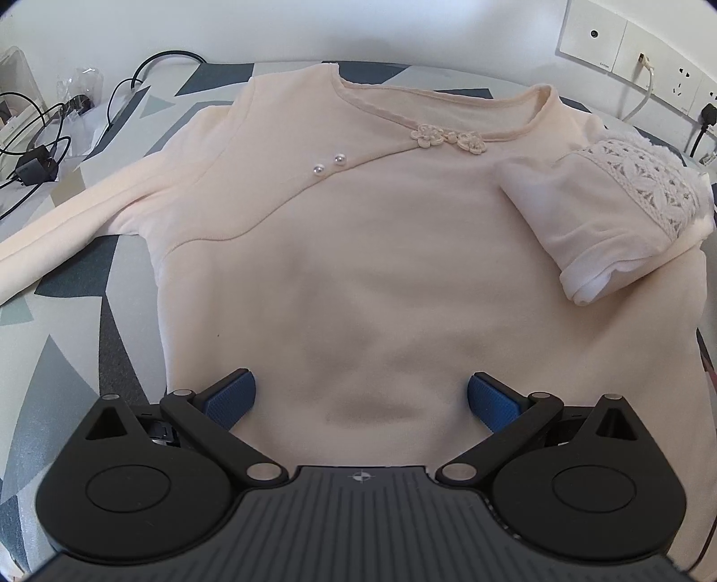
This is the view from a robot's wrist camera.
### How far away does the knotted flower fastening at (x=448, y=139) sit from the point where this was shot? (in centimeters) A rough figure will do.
~23 cm

